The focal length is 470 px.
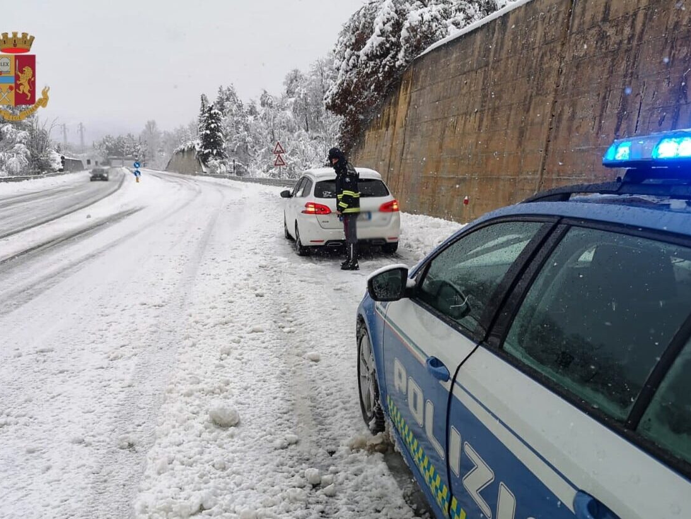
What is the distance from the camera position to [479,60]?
38.0 feet

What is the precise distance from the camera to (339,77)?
1976cm

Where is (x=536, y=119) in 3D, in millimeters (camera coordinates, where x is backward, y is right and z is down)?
(-9343, 3755, -2743)

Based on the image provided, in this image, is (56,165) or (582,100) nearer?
(582,100)

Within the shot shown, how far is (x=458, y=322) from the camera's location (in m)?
2.01

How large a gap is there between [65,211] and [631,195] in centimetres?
1879

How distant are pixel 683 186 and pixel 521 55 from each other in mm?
9860

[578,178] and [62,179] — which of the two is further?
[62,179]

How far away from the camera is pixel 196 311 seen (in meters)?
5.63

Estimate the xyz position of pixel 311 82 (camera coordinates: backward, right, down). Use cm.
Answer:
(-4852, -347, -1814)

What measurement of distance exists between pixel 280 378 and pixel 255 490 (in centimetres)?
138

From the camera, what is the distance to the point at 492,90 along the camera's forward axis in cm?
1092

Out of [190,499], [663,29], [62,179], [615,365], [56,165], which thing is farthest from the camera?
[56,165]

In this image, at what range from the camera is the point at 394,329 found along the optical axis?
260cm

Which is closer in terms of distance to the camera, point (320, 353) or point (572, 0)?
point (320, 353)

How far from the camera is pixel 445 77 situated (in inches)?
521

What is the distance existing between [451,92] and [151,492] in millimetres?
12429

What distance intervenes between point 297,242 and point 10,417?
244 inches

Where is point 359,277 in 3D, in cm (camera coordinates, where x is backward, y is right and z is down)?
(-741, 21, 28)

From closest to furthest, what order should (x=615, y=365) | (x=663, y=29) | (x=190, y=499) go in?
(x=615, y=365)
(x=190, y=499)
(x=663, y=29)

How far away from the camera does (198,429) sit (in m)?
3.16

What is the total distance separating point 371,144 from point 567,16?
11133mm

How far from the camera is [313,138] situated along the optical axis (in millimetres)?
46152
